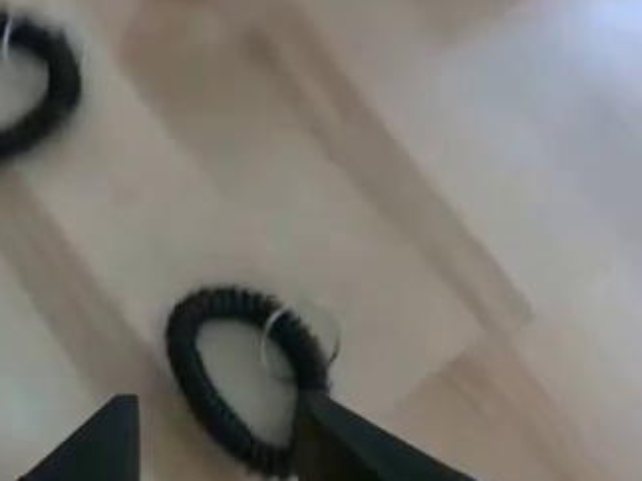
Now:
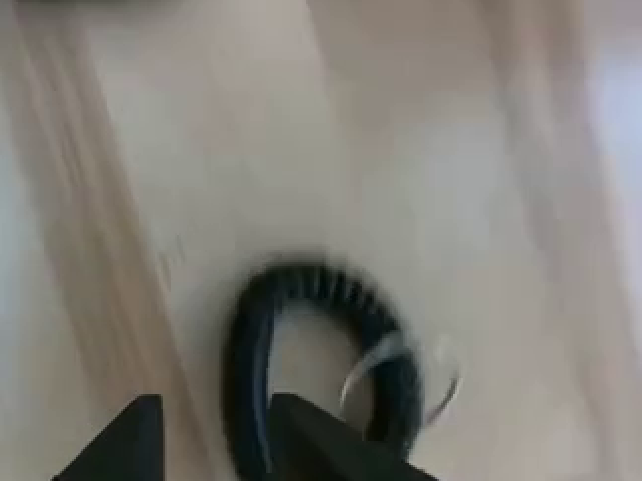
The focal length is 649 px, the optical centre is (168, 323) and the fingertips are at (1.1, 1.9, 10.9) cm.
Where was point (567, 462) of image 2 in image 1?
[456, 335]
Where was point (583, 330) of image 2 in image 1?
[424, 246]
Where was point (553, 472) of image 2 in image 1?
[451, 348]
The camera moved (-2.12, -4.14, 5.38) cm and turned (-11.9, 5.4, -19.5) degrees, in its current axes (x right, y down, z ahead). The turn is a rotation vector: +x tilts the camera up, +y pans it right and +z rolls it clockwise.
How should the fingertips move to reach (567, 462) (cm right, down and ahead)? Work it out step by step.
Same point in image 1: (456, 335)
Lens distortion: small
Without the rotation = (456, 335) rotated by (11.9, -5.4, 19.5) degrees = (390, 286)
Disparity in x = 390 - 567 = -177 px
Pixels from centre = 390 - 168 = 222 px
Depth = (focal length * move right - pixels from centre * move ahead) / disparity = (649 * (-2.12) - 222 * 5.38) / (-177) = (-1375.88 - 1194.36) / (-177) = -2570.24 / (-177) = 14.5 cm
Right of the camera = (x - centre x) * depth / focal length = (567 - 168) * 14.5 / 649 = 8.9 cm
Down from the camera = (y - centre y) * depth / focal length = (462 - 323) * 14.5 / 649 = 3.1 cm
From the fingertips = (right, down, depth) - fingertips = (8.9, 3.1, 14.5) - (1.1, 1.9, 10.9) = (7.8, 1.2, 3.6) cm
Is that point where the fingertips would close? no
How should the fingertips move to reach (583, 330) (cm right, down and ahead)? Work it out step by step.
Same point in image 1: (424, 246)
Lens distortion: small
Without the rotation = (424, 246) rotated by (11.9, -5.4, 19.5) degrees = (397, 193)
Disparity in x = 397 - 583 = -186 px
Pixels from centre = 397 - 168 = 229 px
Depth = (focal length * move right - pixels from centre * move ahead) / disparity = (649 * (-2.12) - 229 * 5.38) / (-186) = (-1375.88 - 1232.02) / (-186) = -2607.9 / (-186) = 14.0 cm
Right of the camera: about 9.1 cm
Down from the camera: about 0.2 cm
From the fingertips = (right, down, depth) - fingertips = (9.1, 0.2, 14.0) - (1.1, 1.9, 10.9) = (8.0, -1.7, 3.1) cm
Is that point where the fingertips would close? no
